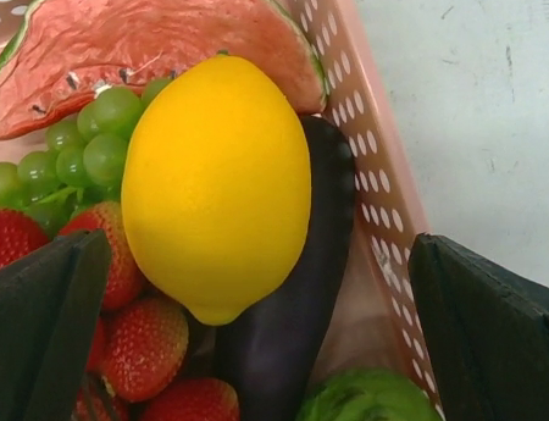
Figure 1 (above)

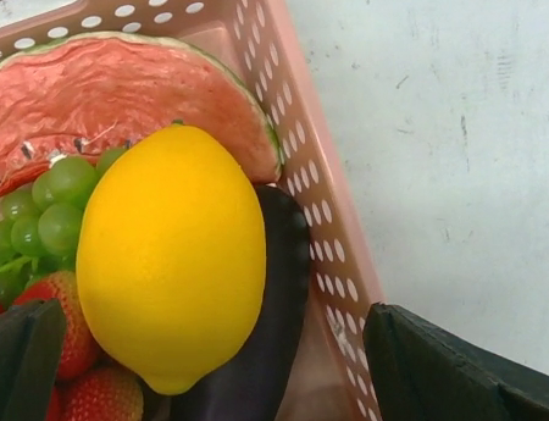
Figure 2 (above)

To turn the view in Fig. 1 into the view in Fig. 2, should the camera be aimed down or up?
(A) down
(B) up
(B) up
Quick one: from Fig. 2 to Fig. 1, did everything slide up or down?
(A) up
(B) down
(A) up
